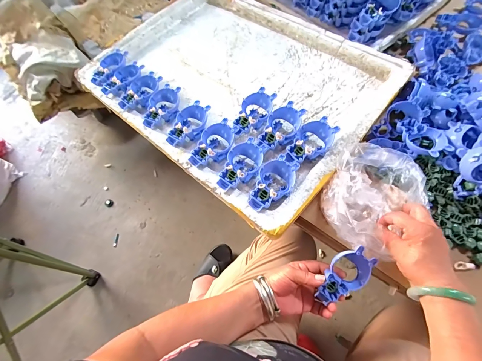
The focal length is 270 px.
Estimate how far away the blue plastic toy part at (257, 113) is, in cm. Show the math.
Edges: (262, 86), (238, 135)
Real size ≈ 10.4 cm
Apparent size = √((262 - 238)² + (135 - 86)²) = 55 px
Depth = focal length · real size / apparent size = 270 · 10.4 / 55 = 51.1 cm
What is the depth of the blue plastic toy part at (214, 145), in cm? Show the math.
Edges: (225, 118), (198, 166)
Real size ≈ 10.2 cm
Apparent size = √((225 - 198)² + (166 - 118)²) = 55 px
Depth = focal length · real size / apparent size = 270 · 10.2 / 55 = 50.1 cm
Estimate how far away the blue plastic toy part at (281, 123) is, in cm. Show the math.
Edges: (292, 101), (264, 151)
Real size ≈ 10.7 cm
Apparent size = √((292 - 264)² + (151 - 101)²) = 57 px
Depth = focal length · real size / apparent size = 270 · 10.7 / 57 = 50.7 cm
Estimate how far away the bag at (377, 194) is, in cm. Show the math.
Edges: (406, 154), (345, 241)
Real size ≈ 16.9 cm
Apparent size = √((406 - 345)² + (241 - 154)²) = 106 px
Depth = focal length · real size / apparent size = 270 · 16.9 / 106 = 43.0 cm
